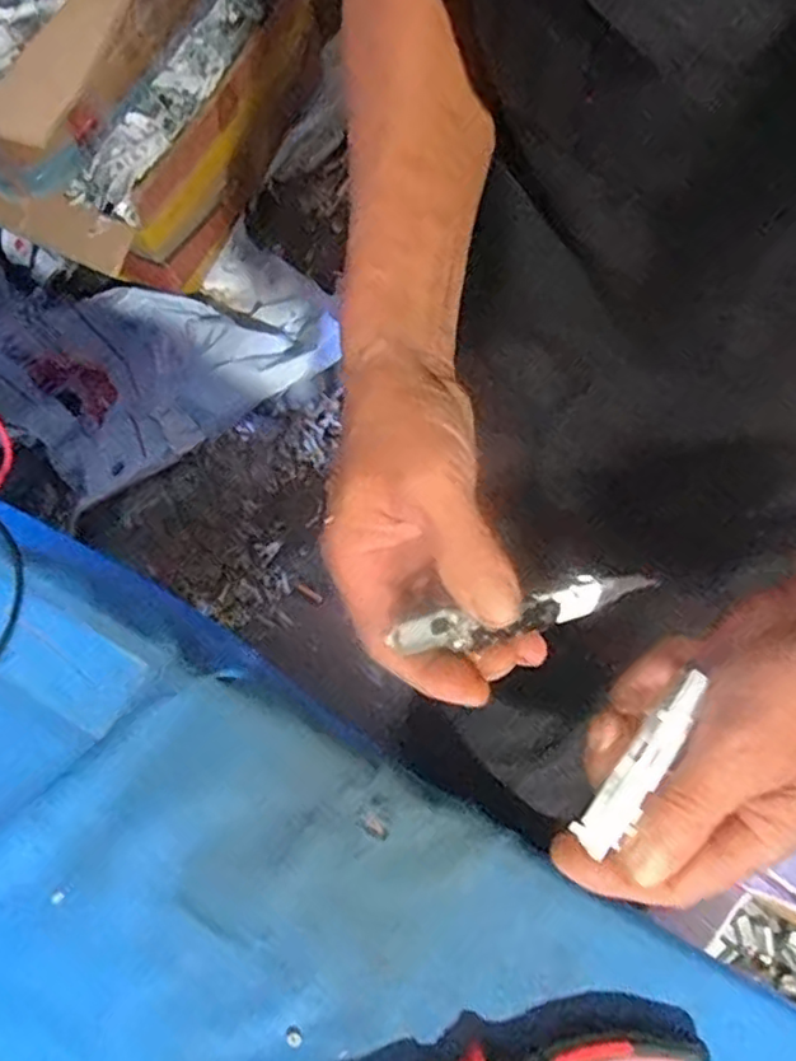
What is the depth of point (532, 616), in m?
0.318
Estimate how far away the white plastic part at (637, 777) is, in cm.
29.1
